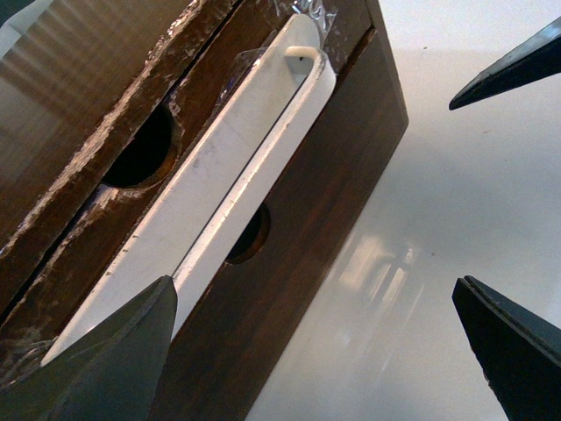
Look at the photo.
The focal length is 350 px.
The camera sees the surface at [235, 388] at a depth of 23.6 centimeters.
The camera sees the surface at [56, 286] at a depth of 12.8 centimeters.
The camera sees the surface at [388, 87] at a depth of 26.1 centimeters.
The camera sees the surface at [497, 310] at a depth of 8.3 centimeters.
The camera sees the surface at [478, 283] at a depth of 9.3 centimeters.
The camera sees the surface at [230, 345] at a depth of 21.4 centimeters.
